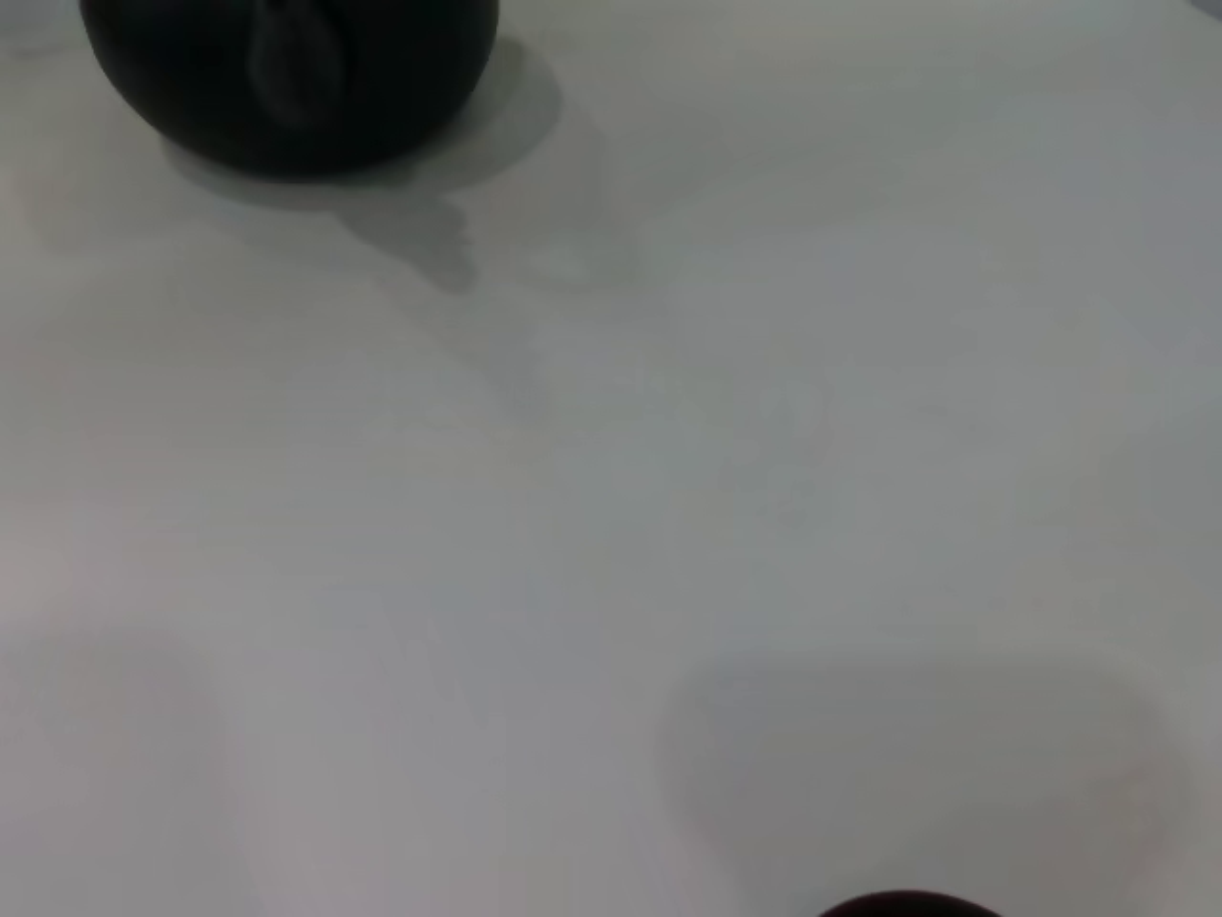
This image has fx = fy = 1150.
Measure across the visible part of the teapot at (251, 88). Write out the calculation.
True size: about 10.7 cm
Endpoints: (117, 88), (474, 88)
Apparent size = 474 - 117 = 357 px
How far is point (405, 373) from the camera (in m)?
0.304
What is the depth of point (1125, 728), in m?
0.227
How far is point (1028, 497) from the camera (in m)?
0.268
